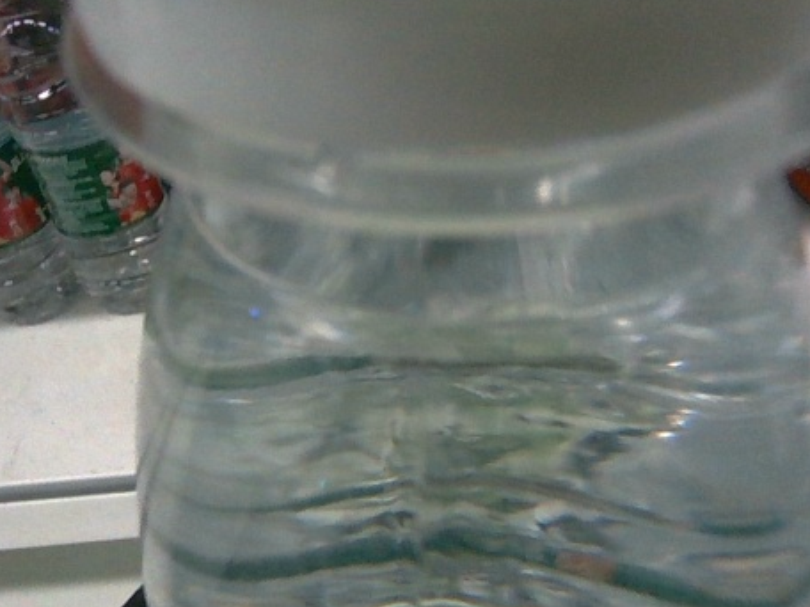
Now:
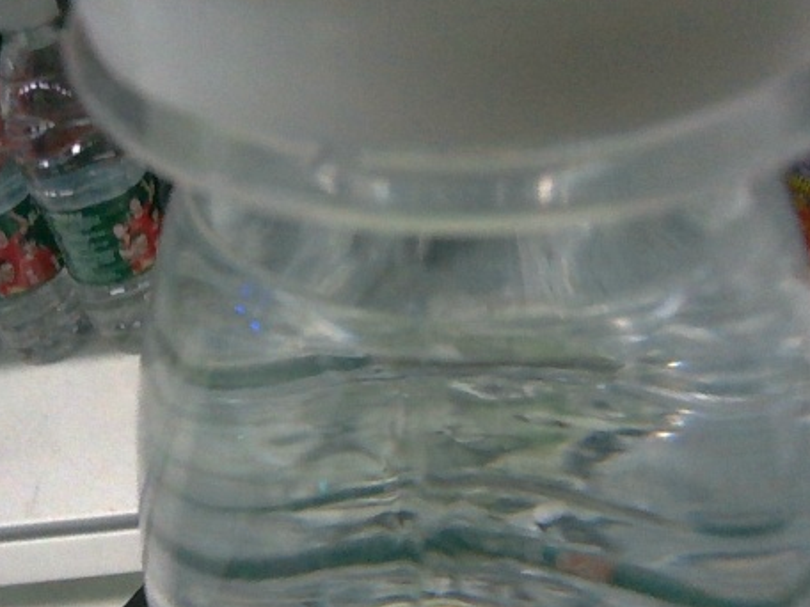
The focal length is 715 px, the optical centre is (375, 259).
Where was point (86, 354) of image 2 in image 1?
[72, 314]
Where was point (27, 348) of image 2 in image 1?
[11, 308]
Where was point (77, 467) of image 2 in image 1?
[59, 429]
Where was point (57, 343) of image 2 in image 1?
[43, 303]
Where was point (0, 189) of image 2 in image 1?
out of view
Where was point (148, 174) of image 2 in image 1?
hidden
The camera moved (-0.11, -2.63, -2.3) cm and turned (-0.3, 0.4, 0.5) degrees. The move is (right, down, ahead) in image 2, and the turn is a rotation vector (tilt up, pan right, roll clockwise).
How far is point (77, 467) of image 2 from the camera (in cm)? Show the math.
In image 1: (59, 429)
Lens distortion: small
With the camera's turn undone = (59, 429) rotated by (0.3, -0.4, -0.5) degrees = (55, 428)
Shift in y = 428 − 467 = -39 px
Pixels from centre = 428 − 259 = 169 px
Depth = (focal length × move down − pixels from centre × move ahead) ÷ shift = (715 × (-2.63) − 169 × (-2.3)) ÷ (-39) = (-1880.45 − (-388.7)) ÷ (-39) = -1491.75 ÷ (-39) = 38.2 cm
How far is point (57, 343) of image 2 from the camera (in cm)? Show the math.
In image 1: (43, 303)
Lens distortion: small
With the camera's turn undone = (43, 303) rotated by (0.3, -0.4, -0.5) degrees = (37, 302)
Shift in y = 302 − 343 = -41 px
Pixels from centre = 302 − 259 = 43 px
Depth = (focal length × move down − pixels from centre × move ahead) ÷ shift = (715 × (-2.63) − 43 × (-2.3)) ÷ (-41) = (-1880.45 − (-98.9)) ÷ (-41) = -1781.55 ÷ (-41) = 43.5 cm
